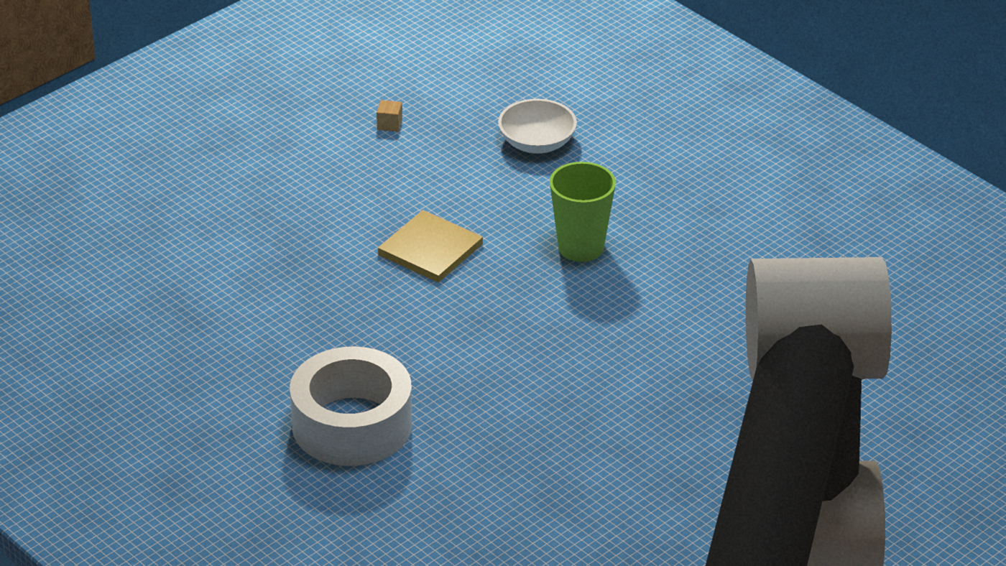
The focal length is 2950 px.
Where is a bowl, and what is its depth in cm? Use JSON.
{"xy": [537, 125], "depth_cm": 309.7}
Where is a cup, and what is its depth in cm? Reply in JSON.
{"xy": [582, 208], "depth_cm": 287.6}
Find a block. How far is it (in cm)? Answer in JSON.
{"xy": [389, 116], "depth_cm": 308.3}
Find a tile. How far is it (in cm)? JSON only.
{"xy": [430, 246], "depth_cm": 293.3}
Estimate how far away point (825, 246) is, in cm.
294.9
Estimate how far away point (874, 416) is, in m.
2.754
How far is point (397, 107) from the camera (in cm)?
309.0
